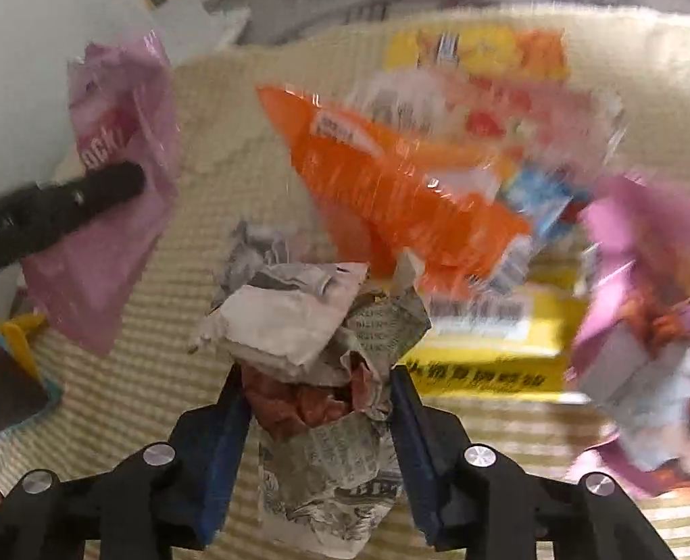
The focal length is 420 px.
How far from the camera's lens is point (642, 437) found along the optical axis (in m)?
0.104

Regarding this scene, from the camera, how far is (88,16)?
18.99 inches

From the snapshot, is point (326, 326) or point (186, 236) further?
point (186, 236)

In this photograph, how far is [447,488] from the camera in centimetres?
7.6

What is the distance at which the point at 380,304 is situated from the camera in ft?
0.394

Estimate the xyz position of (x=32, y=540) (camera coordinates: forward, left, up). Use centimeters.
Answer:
(4.6, 5.3, -4.6)

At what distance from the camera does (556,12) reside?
0.916 feet

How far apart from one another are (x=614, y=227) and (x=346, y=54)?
31.9 cm

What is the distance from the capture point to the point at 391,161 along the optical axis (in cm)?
12.8

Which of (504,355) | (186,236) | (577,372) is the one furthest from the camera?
(186,236)

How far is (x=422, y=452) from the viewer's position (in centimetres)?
8.6

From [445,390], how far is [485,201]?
0.086 meters

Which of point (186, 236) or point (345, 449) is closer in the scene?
point (345, 449)

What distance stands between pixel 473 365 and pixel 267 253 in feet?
0.339

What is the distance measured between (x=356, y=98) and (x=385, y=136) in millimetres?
123

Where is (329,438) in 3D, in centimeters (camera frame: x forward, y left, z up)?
(10.5, 0.4, -4.2)

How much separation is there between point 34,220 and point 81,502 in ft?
0.286

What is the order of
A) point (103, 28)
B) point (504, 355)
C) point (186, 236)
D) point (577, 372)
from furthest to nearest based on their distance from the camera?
point (103, 28), point (186, 236), point (504, 355), point (577, 372)

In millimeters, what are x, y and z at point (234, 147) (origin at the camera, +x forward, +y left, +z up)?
(335, 94, 114)

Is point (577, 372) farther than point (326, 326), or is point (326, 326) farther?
point (577, 372)

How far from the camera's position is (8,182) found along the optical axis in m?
0.411

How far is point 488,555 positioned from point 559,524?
0.082 feet

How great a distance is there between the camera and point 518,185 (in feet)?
0.387
